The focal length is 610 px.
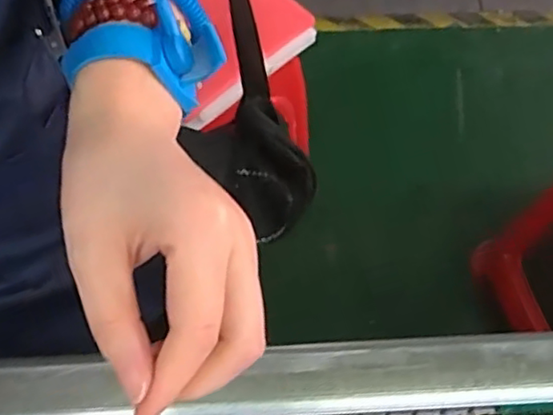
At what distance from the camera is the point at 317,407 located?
387 mm

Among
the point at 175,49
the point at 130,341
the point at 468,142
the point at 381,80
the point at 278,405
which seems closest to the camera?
the point at 130,341

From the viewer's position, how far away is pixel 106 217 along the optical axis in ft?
0.707

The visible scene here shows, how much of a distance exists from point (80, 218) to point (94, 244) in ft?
0.045

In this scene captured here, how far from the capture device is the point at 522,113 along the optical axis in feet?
4.565

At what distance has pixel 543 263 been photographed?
1009mm

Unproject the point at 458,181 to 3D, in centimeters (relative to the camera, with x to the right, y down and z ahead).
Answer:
(41.7, -5.6, 140.7)

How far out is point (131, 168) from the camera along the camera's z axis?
0.712ft

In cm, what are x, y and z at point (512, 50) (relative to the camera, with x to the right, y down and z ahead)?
(56.2, -36.8, 149.8)

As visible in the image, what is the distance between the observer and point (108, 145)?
9.00 inches

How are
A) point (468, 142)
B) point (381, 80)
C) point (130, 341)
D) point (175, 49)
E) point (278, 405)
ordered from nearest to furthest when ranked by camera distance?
point (130, 341), point (175, 49), point (278, 405), point (468, 142), point (381, 80)

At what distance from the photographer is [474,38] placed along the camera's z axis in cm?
152.9

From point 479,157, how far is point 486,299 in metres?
0.379

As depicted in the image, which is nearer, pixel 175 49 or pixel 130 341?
pixel 130 341

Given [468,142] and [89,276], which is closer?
[89,276]

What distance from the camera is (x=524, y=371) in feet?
1.277

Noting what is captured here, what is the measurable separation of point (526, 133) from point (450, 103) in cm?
19.8

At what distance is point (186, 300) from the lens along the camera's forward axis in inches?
7.90

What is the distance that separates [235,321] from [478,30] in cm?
151.2

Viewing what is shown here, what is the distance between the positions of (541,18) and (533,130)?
1.311 ft

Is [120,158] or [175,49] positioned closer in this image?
[120,158]

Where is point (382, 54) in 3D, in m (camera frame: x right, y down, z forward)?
(0.266, -0.377, 1.581)

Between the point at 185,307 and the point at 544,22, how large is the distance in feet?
5.383
